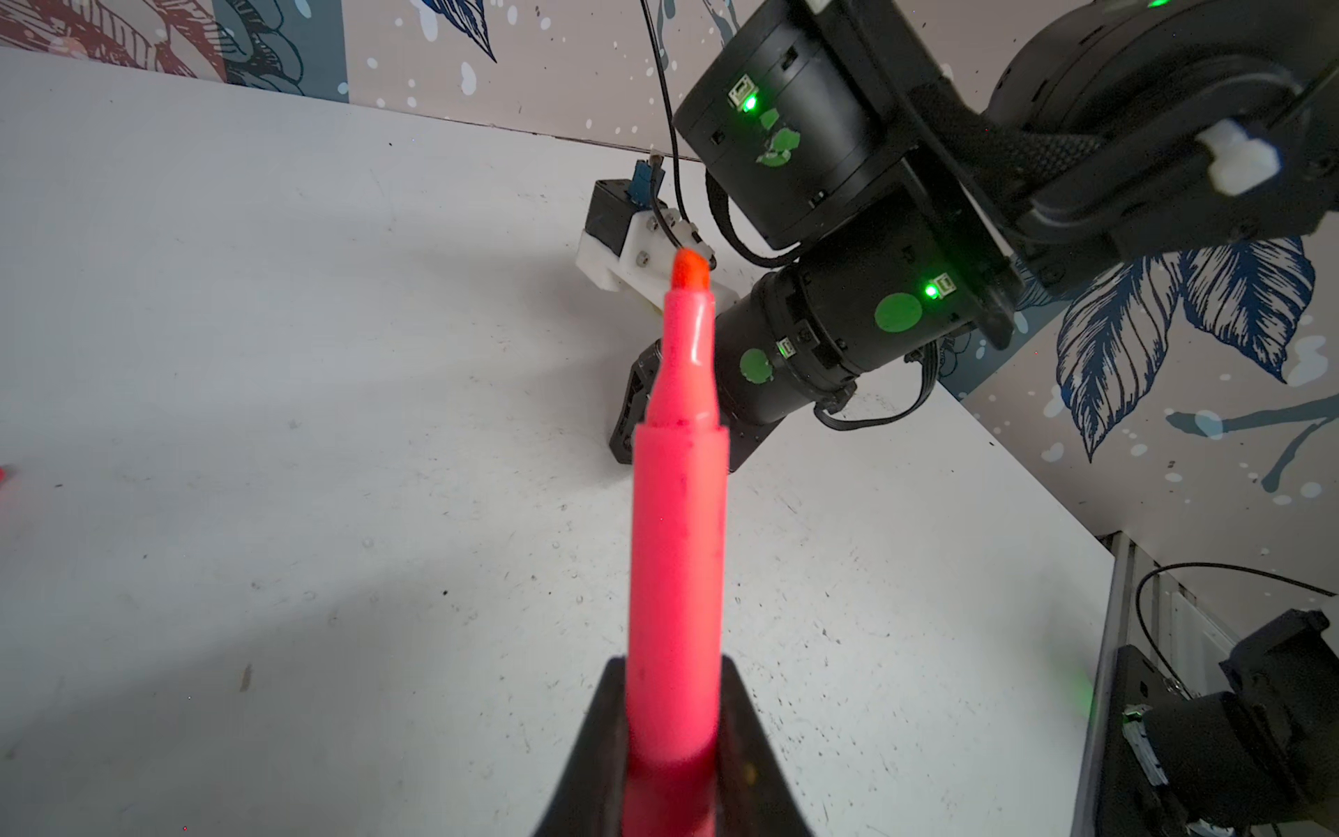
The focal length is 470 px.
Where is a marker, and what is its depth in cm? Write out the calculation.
Position in the image: (681, 440)
Opposite edges: (631, 542), (723, 545)
Size in pixels = √((723 − 631)² + (545 − 542)²) = 92 px
True size ≈ 1.3 cm
Distance from the camera = focal length × true size / size in pixels = 470 × 1.3 / 92 = 6.6 cm
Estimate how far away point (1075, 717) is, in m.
0.336
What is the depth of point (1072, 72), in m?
0.137
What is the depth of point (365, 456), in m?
0.233
